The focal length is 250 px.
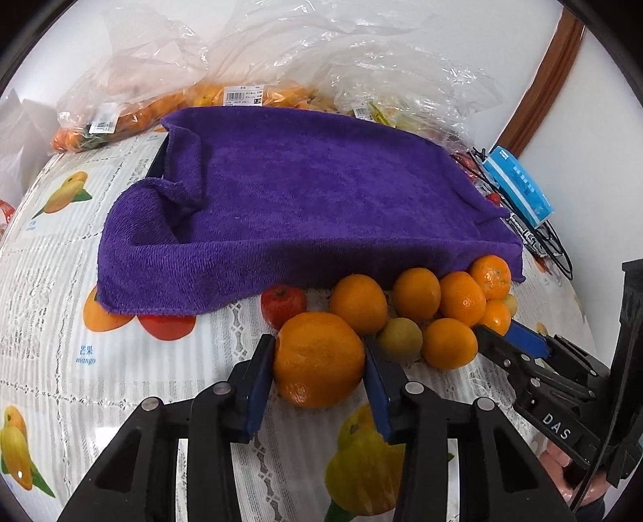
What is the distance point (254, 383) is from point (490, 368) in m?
0.175

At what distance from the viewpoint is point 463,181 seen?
0.247m

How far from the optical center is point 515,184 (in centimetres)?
30.3

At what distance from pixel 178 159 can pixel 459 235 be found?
26.8 cm

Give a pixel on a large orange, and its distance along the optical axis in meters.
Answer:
[320, 357], 0.092 meters

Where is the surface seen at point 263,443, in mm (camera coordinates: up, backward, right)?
(-78, -97, -26)

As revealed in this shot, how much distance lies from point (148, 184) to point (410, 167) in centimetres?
28.9

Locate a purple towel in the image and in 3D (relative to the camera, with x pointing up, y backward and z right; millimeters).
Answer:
[306, 209], at (52, -182, -8)

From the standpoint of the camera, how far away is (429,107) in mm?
247

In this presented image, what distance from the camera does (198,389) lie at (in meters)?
0.103

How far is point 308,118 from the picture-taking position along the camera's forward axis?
236 mm

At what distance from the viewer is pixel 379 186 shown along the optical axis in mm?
228

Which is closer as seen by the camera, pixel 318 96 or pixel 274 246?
pixel 274 246

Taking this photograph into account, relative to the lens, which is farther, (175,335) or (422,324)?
(422,324)

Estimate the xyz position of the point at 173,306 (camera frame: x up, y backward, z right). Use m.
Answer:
(-0.015, -0.113, -0.075)

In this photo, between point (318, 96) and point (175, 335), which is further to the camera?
point (318, 96)

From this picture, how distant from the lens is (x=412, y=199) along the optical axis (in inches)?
9.15

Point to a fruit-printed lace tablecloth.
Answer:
[48, 305]

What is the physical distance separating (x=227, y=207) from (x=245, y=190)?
25mm

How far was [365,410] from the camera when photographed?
116 millimetres

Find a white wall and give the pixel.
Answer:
(72, 44)

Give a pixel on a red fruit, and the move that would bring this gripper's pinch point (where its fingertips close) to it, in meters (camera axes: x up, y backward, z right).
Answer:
(283, 305), offset (0.021, 0.011, -0.016)
